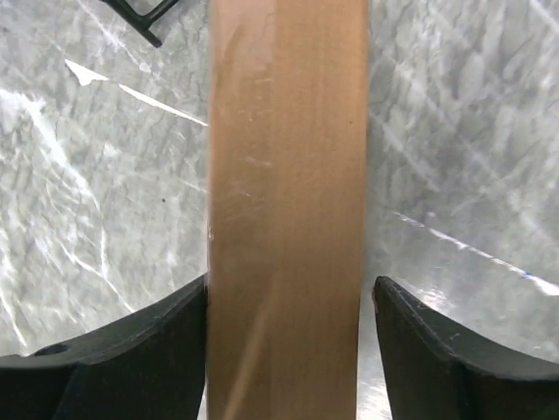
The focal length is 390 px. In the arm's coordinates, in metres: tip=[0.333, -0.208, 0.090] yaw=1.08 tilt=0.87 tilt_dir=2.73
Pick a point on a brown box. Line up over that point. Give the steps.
Brown box: at (288, 97)
Spot straight below the gripper: (297, 283)
Offset right in the image ≈ 0.000 m
Offset up in the image ≈ 0.062 m
Image right, in the arm's axes = (cos(yaw), sin(yaw)) = (cos(1.08), sin(1.08)) = (0.471, 0.882)
Image up, in the arm's axes = (-sin(yaw), cos(yaw)) = (-0.882, 0.471)
Move = offset right · image right + offset up · image up = 0.000 · (0.471, 0.882) + 0.062 · (-0.882, 0.471) = (-0.055, 0.029) m
Target = tip + move = (0.333, -0.208) + (-0.055, 0.029) = (0.278, -0.179) m
Distance to move = √((-0.055)² + 0.029²) = 0.062 m
Already lined up (within 0.02 m)? 0.062 ≥ 0.02, so no
